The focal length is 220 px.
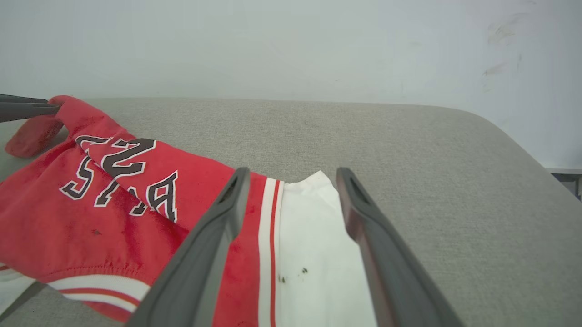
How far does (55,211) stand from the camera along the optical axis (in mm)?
175

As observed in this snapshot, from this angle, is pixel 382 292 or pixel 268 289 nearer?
pixel 382 292

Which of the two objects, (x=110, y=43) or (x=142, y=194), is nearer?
(x=142, y=194)

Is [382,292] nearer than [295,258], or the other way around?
[382,292]

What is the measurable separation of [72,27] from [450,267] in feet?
2.688

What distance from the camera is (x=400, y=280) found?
0.198ft

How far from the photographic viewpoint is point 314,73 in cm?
52.8

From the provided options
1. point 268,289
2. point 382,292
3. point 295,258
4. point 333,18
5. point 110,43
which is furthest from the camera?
point 110,43

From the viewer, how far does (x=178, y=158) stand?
0.787 ft

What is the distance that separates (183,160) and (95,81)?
22.17 inches

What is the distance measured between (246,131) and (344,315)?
0.795 feet

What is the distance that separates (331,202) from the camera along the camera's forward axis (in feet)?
0.708

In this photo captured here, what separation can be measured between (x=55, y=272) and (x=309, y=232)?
18.9cm

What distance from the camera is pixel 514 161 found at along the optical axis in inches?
11.23

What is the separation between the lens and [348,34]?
1.554 feet

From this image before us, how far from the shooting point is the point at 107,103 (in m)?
0.408

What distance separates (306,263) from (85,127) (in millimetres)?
298

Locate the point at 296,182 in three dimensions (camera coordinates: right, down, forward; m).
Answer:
(0.007, 0.023, 0.238)

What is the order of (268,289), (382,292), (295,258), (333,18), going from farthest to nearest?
(333,18), (295,258), (268,289), (382,292)

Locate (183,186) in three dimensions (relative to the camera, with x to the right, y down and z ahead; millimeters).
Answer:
(-102, 25, 212)

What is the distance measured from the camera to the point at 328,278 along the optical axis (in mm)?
168

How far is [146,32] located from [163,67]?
80 mm

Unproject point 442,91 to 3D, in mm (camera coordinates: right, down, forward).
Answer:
(374, -170, 537)
